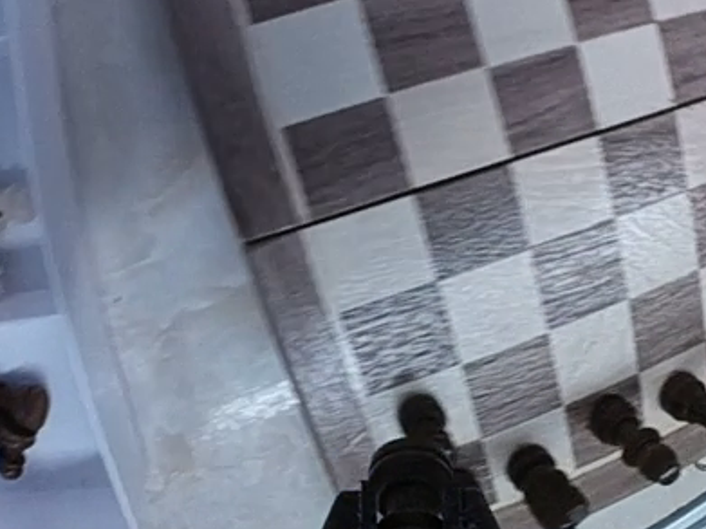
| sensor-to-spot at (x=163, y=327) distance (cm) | 21.1 |
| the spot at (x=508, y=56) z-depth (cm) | 17.6 |
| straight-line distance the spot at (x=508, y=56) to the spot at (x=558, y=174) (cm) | 3.9 |
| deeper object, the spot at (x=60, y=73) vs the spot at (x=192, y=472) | spot at (x=192, y=472) |
